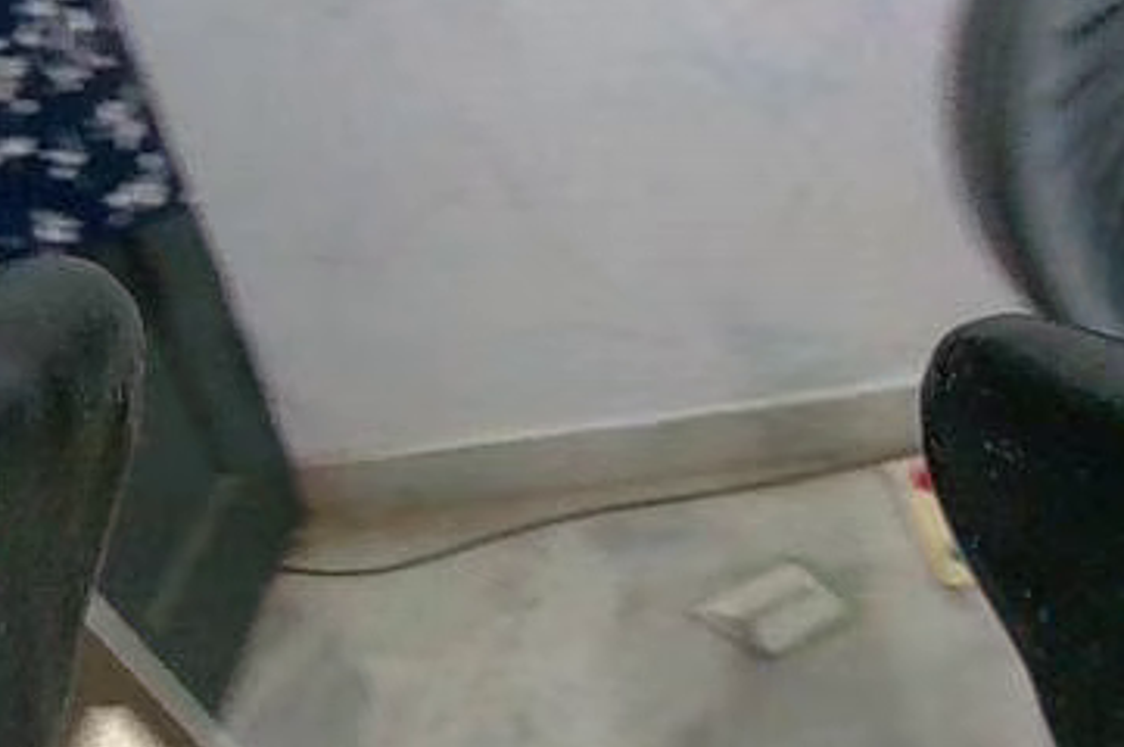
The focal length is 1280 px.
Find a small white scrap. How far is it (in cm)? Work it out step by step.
Position in the image: (779, 608)
Opposite edges: (726, 637), (824, 583)
Span in pixels = √((824 - 726)² + (637 - 583)²) = 112 px
Real span ≈ 10.7 cm
Depth = focal length · real span / span in pixels = 1280 · 10.7 / 112 = 122.3 cm
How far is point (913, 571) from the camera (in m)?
1.182
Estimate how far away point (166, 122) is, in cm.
134.3
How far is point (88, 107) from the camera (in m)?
1.057
